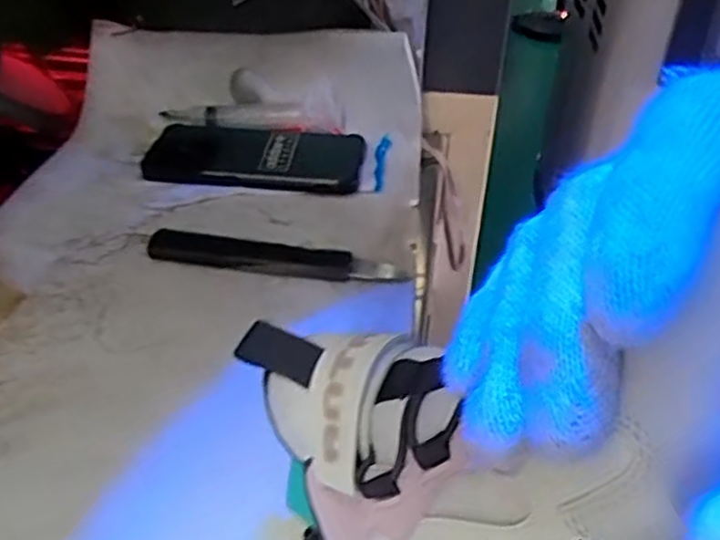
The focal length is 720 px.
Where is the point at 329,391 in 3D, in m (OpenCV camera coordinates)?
(-0.010, 0.039, 0.230)

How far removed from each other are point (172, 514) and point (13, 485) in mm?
76

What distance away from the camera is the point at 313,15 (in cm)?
61.5

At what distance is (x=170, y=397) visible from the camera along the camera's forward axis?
1.228 feet

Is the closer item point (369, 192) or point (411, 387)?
point (411, 387)

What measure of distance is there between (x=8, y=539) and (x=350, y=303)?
0.22 m

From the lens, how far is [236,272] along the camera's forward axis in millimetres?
465

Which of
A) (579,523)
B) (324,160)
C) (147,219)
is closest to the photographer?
(579,523)

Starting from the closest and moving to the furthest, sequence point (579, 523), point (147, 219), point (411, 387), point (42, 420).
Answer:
1. point (579, 523)
2. point (411, 387)
3. point (42, 420)
4. point (147, 219)

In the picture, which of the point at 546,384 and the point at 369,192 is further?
the point at 369,192

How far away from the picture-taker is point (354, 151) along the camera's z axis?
1.914ft

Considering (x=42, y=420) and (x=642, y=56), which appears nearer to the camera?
(x=42, y=420)

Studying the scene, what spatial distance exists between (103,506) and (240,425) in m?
0.07

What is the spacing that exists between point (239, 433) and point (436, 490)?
18.1cm

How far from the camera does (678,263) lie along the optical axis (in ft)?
0.42

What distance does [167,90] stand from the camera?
61.9 centimetres

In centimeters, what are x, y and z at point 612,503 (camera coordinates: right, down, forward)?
(5.1, 4.7, 14.7)

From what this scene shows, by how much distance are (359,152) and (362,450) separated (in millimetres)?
392

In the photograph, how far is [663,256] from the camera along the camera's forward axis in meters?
0.13

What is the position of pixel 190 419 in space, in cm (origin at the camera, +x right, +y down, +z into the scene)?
(-8.5, 7.5, 36.2)

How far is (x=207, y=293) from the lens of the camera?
0.45m

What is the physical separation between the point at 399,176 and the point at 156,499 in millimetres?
335

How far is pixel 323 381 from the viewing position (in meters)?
0.23
